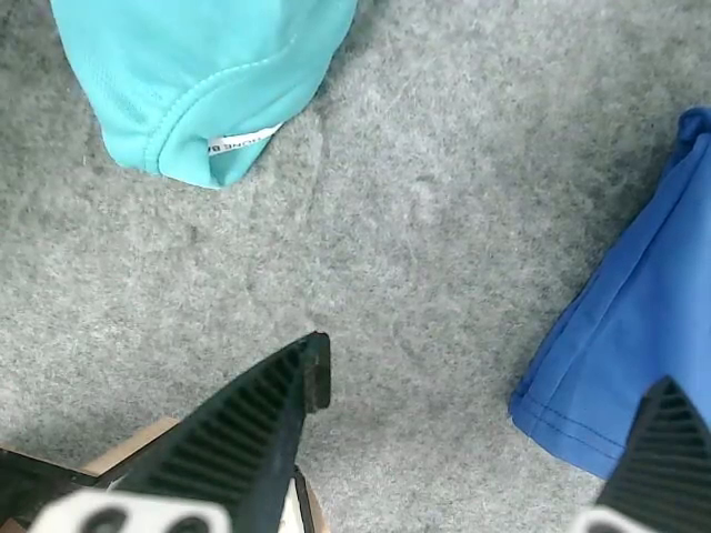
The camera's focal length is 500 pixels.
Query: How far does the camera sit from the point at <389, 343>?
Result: Its depth is about 23.7 centimetres.
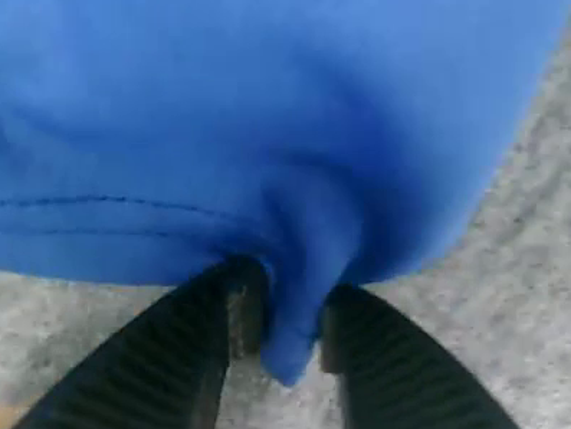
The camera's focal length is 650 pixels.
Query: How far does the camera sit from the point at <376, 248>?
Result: Its depth is about 11.4 centimetres.
